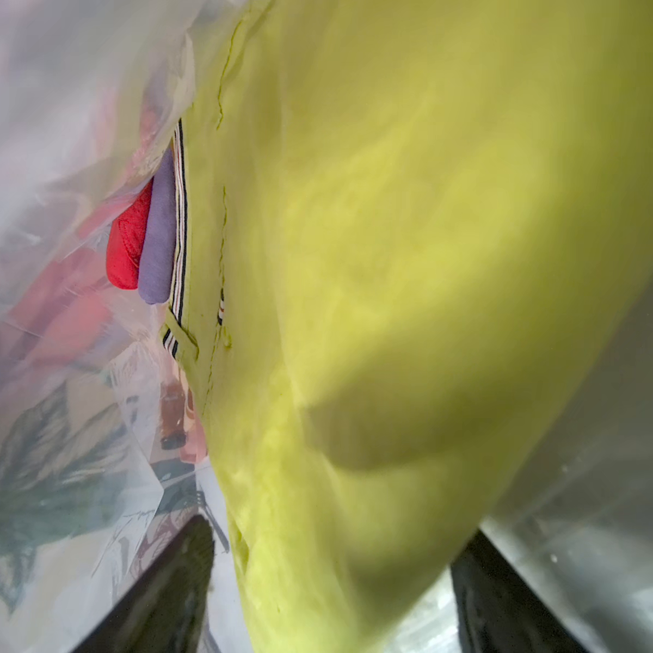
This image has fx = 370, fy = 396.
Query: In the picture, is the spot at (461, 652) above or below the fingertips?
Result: below
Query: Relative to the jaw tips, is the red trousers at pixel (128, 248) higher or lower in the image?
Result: higher
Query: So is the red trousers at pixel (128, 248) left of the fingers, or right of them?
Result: left
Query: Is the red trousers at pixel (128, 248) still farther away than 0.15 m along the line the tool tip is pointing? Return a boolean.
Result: true
